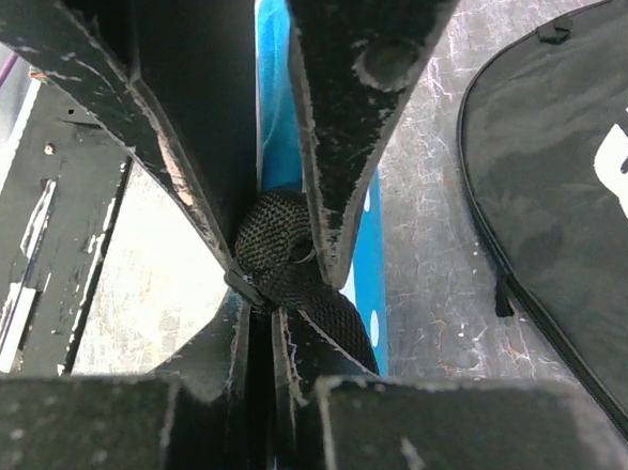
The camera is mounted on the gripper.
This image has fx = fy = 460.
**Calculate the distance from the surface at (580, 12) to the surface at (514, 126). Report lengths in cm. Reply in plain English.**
The vector from the surface at (580, 12) to the surface at (514, 126) has a length of 9.5 centimetres.

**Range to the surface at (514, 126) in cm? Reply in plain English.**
The distance from the camera to the surface at (514, 126) comes out to 34.8 centimetres.

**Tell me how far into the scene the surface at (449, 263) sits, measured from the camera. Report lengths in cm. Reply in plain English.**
The surface at (449, 263) sits 35.0 centimetres from the camera.

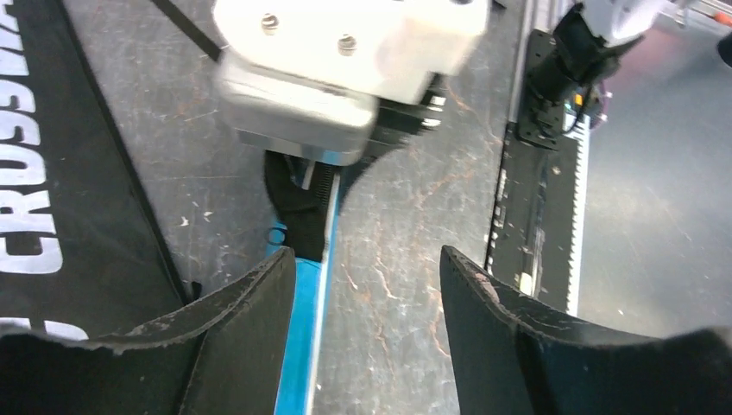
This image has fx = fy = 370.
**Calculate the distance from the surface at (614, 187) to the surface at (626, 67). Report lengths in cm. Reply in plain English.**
The vector from the surface at (614, 187) to the surface at (626, 67) has a length of 22.2 centimetres.

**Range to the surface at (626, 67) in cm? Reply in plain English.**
The distance from the camera to the surface at (626, 67) comes out to 60.8 centimetres.

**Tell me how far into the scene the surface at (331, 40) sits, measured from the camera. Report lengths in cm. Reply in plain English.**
The surface at (331, 40) sits 9.3 centimetres from the camera.

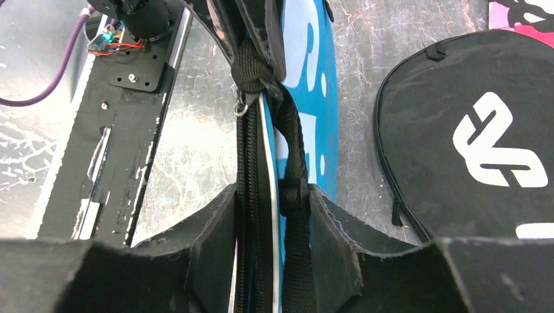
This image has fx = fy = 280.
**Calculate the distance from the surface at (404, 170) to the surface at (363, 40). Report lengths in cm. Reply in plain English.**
The vector from the surface at (404, 170) to the surface at (363, 40) has a length of 18.6 centimetres.

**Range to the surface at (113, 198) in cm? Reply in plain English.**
The distance from the camera to the surface at (113, 198) comes out to 35.8 centimetres.

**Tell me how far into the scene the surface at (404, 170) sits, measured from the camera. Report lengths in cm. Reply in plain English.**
The surface at (404, 170) sits 32.8 centimetres from the camera.

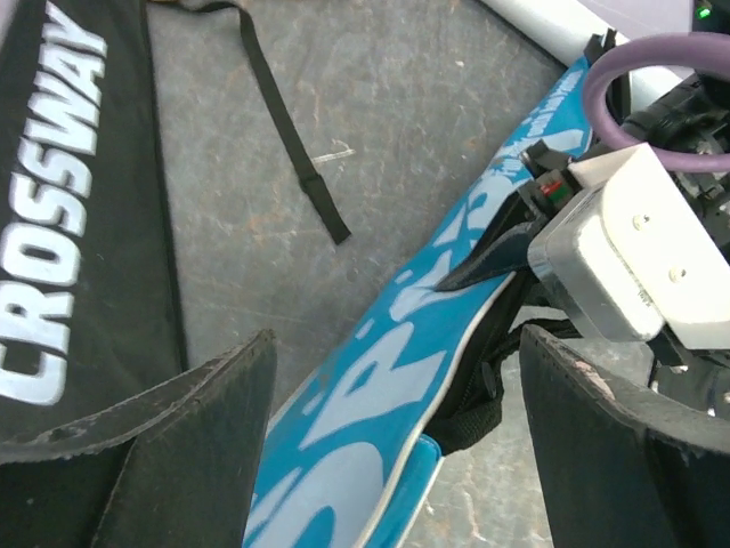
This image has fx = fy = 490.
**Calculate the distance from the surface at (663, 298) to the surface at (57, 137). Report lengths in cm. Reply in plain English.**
The vector from the surface at (663, 298) to the surface at (57, 137) has a length of 47.2 centimetres.

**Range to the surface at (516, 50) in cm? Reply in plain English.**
The distance from the camera to the surface at (516, 50) comes out to 62.8 centimetres.

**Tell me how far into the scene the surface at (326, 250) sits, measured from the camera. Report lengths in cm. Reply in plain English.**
The surface at (326, 250) sits 46.5 centimetres from the camera.

